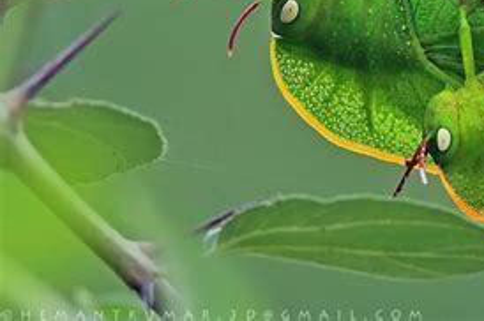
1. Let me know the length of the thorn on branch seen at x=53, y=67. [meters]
about 0.015 metres
